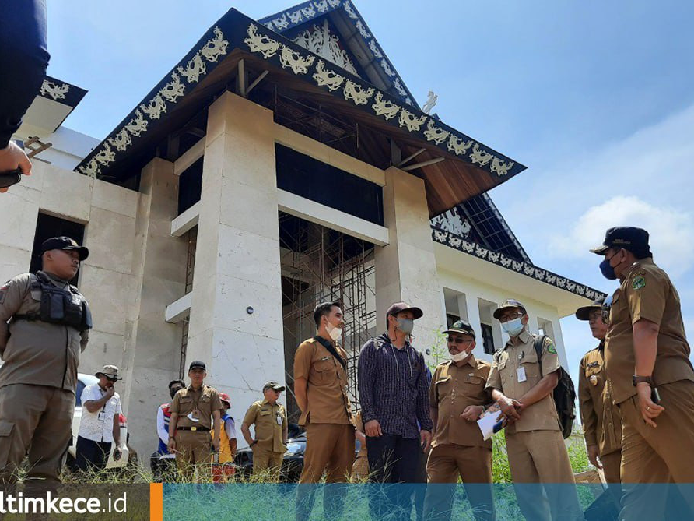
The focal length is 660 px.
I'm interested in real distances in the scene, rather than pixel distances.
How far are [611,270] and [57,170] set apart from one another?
12.2 metres

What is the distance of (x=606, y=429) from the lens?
476 centimetres

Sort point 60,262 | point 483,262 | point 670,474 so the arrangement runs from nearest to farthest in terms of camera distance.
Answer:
point 670,474
point 60,262
point 483,262

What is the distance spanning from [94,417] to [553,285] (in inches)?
632

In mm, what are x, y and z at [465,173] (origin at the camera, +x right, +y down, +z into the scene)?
(2705, -1986, 14956)

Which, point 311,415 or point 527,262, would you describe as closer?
point 311,415

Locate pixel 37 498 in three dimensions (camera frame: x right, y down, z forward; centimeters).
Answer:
(-157, 121, 332)

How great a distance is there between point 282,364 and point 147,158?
630cm

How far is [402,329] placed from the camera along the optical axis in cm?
515

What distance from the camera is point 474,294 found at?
18957 millimetres

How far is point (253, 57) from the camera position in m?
11.2

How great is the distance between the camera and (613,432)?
4.65 meters

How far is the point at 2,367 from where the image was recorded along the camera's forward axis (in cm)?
370

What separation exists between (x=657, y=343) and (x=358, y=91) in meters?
9.77

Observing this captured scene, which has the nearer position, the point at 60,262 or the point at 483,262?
the point at 60,262

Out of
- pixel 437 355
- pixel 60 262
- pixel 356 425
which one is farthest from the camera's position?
pixel 437 355

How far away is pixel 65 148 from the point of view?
15.5m

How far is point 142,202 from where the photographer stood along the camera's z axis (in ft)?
46.0

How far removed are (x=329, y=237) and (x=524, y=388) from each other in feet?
38.0

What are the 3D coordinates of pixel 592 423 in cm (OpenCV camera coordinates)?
(197, 130, 526)

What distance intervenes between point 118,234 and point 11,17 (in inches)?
505

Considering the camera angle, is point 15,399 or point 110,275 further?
point 110,275

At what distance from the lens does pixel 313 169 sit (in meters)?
13.7
